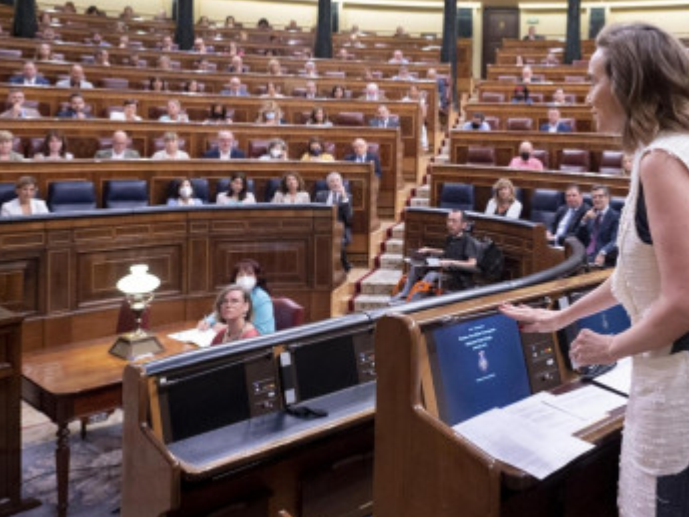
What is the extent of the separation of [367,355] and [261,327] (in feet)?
3.65

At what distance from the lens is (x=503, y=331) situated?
1620 millimetres

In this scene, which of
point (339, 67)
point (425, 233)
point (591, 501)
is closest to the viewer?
point (591, 501)

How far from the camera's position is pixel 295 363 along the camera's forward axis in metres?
2.25

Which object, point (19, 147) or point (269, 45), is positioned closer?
point (19, 147)

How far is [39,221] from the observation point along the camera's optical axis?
4.70 metres

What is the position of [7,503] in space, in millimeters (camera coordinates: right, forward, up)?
(-1282, 3078, -935)

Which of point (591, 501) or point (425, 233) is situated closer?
point (591, 501)

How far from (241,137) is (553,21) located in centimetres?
1016

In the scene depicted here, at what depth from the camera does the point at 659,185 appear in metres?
1.03

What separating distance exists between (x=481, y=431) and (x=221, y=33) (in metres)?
13.3

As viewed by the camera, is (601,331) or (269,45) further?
(269,45)

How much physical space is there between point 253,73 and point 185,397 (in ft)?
28.2

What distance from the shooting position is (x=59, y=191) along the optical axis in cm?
564

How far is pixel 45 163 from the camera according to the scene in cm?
565

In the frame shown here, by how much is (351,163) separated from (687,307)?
572 cm

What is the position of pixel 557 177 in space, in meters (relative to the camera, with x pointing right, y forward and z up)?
(1.89, 6.39, 0.72)

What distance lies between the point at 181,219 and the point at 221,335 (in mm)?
2250

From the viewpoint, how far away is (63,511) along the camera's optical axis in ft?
9.99

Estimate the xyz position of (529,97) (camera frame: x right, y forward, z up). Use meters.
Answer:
(2.52, 9.82, 2.20)

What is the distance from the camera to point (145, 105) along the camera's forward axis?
26.4 ft

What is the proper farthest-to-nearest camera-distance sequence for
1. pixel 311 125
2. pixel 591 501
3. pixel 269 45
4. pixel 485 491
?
pixel 269 45 > pixel 311 125 > pixel 591 501 > pixel 485 491

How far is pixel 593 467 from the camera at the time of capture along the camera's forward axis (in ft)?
6.15
